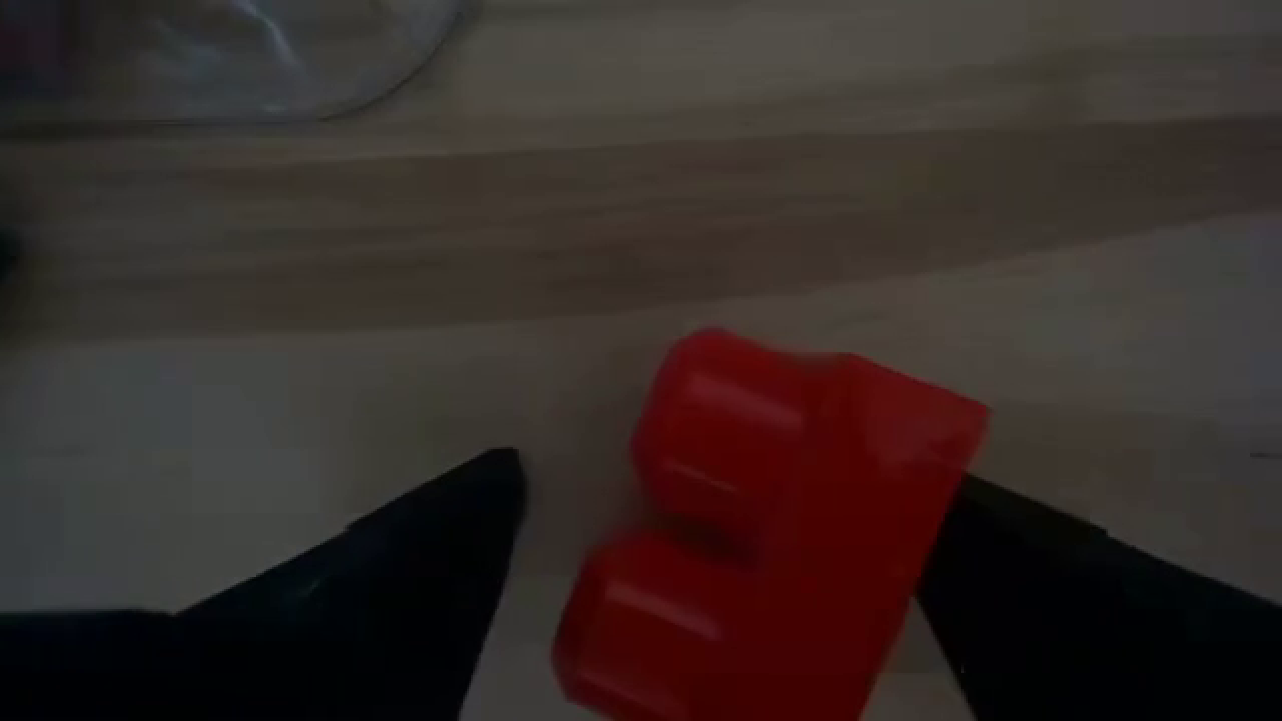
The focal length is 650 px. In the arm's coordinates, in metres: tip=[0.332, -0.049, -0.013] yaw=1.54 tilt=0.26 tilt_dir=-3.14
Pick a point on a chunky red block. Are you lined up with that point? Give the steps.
Chunky red block: at (804, 451)
Where the gripper would land: (709, 473)
Error right in the image ≈ 0.010 m
Error up in the image ≈ 0.010 m
Image right, in the arm's axes = (cos(yaw), sin(yaw)) = (cos(1.54), sin(1.54)) = (0.031, 1.000)
Image up, in the arm's axes = (-sin(yaw), cos(yaw)) = (-1.000, 0.031)
Move = error right · image right + error up · image up = 0.010 · (0.031, 1.000) + 0.010 · (-1.000, 0.031) = (-0.010, 0.010) m
New position = tip + move = (0.332, -0.049) + (-0.010, 0.010) = (0.322, -0.039) m
Distance to move = √((-0.010)² + 0.010²) = 0.014 m
Lined up (within 0.02 m)? 0.014 < 0.02, so yes
